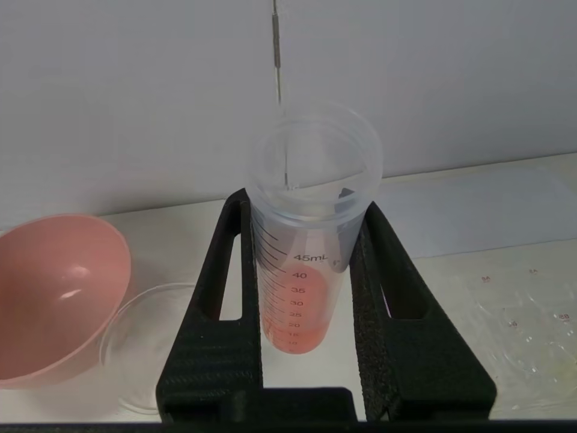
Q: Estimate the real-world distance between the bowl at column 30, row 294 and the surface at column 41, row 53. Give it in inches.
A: 8.4 in
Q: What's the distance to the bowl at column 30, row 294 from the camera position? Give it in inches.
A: 13.7 in
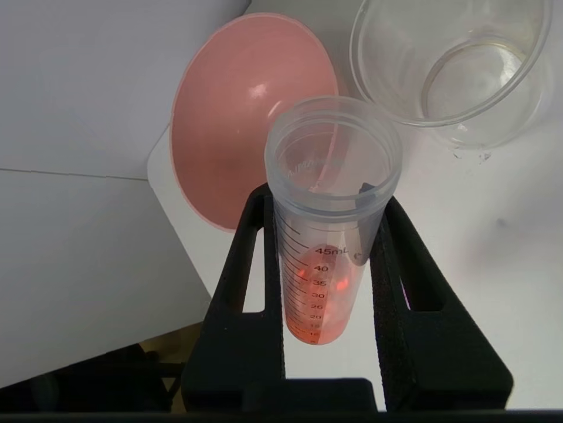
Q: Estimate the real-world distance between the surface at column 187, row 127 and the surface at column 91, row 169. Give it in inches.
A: 6.0 in
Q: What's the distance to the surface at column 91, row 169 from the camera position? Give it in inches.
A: 15.6 in
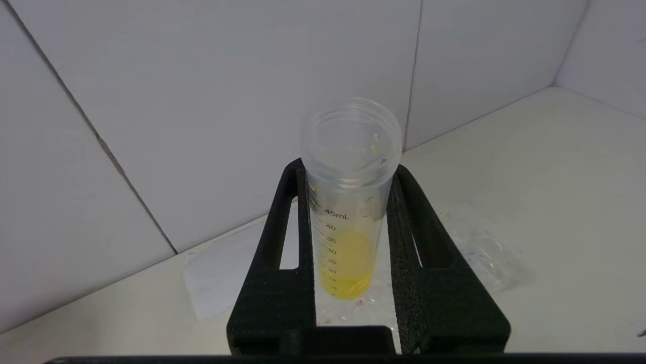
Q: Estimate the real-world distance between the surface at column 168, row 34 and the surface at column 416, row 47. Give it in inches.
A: 12.4 in
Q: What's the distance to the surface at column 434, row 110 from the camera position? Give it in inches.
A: 21.5 in
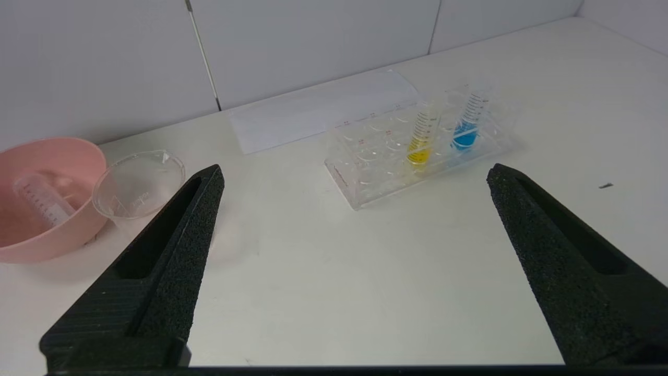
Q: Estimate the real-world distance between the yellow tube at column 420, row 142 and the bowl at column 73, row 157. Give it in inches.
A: 16.1 in
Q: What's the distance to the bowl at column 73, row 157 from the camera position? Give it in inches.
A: 15.6 in
